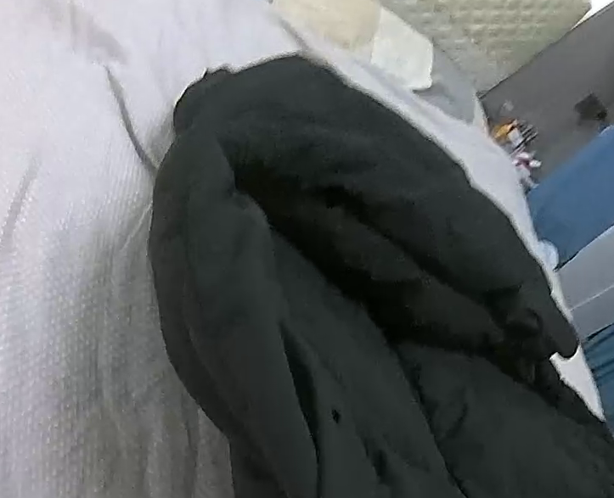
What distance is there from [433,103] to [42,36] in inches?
32.22

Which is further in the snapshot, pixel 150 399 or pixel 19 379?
pixel 150 399

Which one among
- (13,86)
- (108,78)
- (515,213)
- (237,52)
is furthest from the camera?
(515,213)

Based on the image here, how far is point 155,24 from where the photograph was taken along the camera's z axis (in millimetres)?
615

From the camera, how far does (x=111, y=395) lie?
0.333m

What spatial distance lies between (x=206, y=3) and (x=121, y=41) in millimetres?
190

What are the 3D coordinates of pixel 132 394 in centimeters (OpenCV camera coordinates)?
(-12.4, 9.7, 34.4)

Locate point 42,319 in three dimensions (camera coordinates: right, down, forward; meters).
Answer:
(-0.183, 0.040, 0.328)

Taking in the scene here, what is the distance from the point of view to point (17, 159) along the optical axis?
1.241 feet

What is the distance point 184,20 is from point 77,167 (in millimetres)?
339

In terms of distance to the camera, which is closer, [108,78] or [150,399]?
[150,399]

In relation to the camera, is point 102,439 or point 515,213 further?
point 515,213

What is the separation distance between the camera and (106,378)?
1.107ft

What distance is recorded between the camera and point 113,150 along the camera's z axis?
0.450 meters

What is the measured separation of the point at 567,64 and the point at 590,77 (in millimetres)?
110

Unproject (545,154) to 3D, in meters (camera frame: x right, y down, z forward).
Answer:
(0.821, -0.363, 1.703)

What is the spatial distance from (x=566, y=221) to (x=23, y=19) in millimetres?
1331

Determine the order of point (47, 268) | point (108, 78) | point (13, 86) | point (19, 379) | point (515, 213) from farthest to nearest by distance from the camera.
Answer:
point (515, 213) → point (108, 78) → point (13, 86) → point (47, 268) → point (19, 379)

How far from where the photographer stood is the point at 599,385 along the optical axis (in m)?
1.954

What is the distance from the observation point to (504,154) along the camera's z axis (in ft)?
3.892

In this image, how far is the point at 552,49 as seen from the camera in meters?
1.366

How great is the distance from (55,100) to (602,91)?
64.46 inches

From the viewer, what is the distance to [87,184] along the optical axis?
41.2 cm
